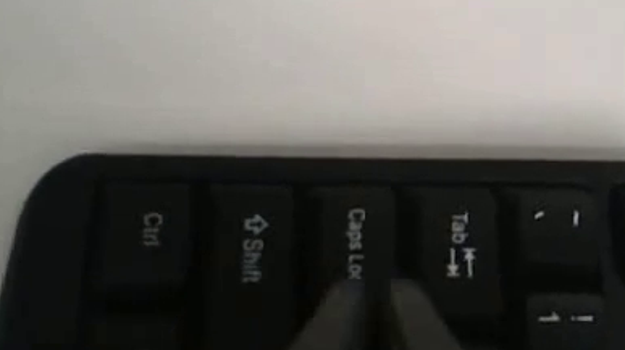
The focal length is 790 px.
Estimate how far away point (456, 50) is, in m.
0.182
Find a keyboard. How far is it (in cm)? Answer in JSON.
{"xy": [593, 281], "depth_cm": 14.8}
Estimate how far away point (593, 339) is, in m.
0.143
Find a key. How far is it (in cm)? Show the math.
Position in the image: (252, 310)
Edges: (208, 297), (295, 305)
Apparent size = sqrt((295 - 208)^2 + (305 - 297)^2) = 87 px
Physical size: about 1.5 cm
Distance from the camera = focal length * physical size / apparent size = 790 * 1.5 / 87 = 13.6 cm
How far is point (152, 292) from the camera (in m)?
0.142
